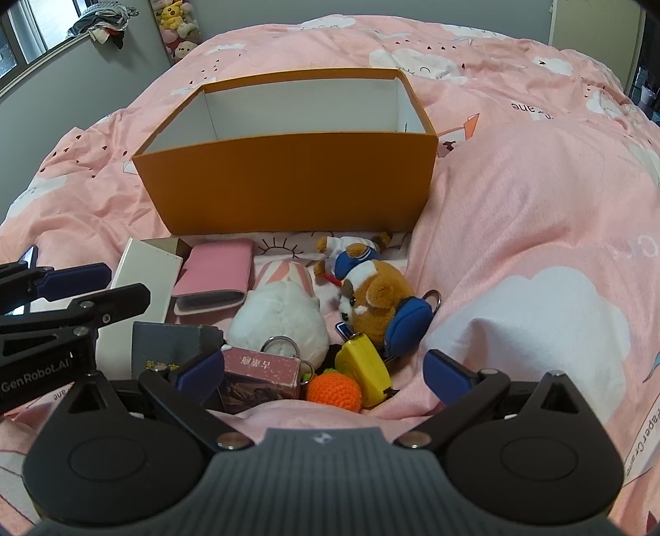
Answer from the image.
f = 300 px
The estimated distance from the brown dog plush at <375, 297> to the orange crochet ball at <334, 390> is 8 cm.
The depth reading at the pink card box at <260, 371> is 20 cm.
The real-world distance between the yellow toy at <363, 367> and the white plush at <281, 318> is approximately 7 cm.
